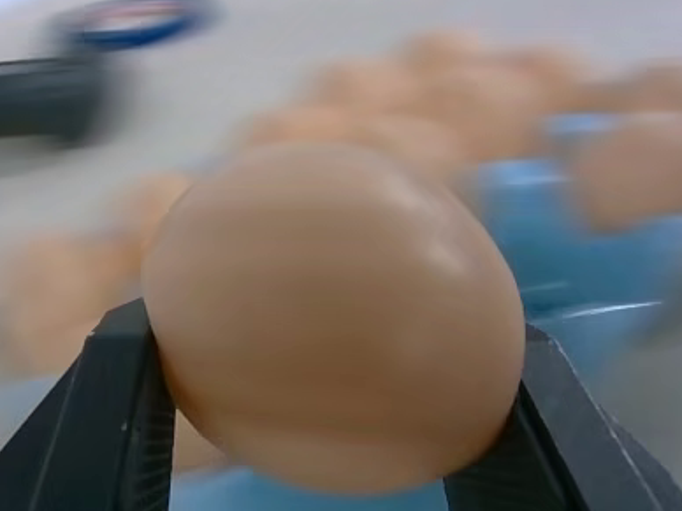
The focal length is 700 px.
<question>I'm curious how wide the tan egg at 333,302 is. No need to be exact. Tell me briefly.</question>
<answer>Around 0.04 m, I'd say.</answer>
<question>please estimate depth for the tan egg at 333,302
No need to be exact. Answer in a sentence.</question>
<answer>The camera is 0.07 m from the tan egg at 333,302.</answer>
